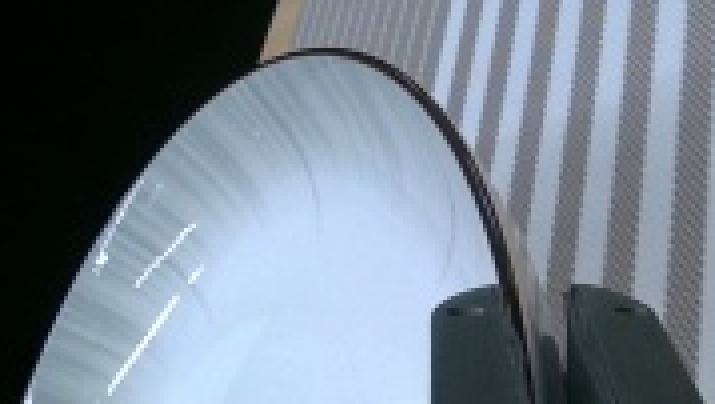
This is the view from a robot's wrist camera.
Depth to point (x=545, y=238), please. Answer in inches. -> Approx. 11.0 inches.
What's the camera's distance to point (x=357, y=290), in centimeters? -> Approx. 18.6 centimeters.
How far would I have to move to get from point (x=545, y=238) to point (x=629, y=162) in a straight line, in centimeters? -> Approx. 3.6 centimeters.
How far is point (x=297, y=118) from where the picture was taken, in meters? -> Approx. 0.188 meters.
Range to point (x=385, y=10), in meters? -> Approx. 0.449 meters.
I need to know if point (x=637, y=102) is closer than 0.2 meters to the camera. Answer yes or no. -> No.
